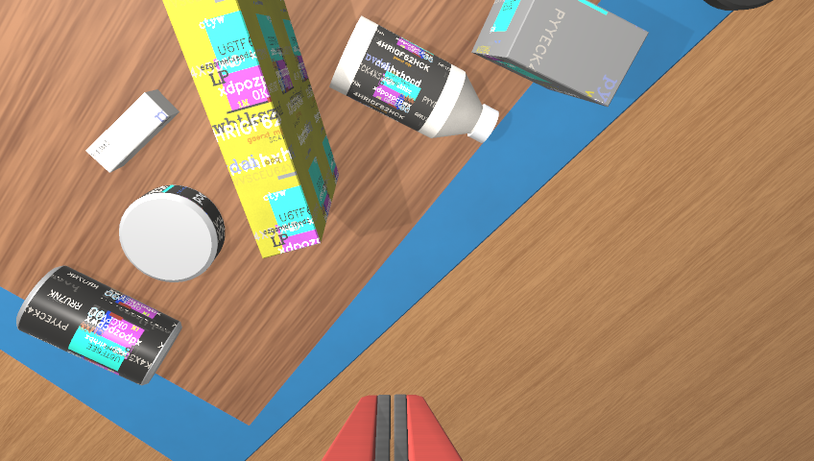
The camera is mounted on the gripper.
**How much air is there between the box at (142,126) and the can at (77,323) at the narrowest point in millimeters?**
104

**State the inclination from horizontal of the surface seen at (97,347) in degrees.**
4

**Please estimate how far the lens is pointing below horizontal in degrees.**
70

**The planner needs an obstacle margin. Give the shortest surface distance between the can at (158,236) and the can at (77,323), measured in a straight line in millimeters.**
34

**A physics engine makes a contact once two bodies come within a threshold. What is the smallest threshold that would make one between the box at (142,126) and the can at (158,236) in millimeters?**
30

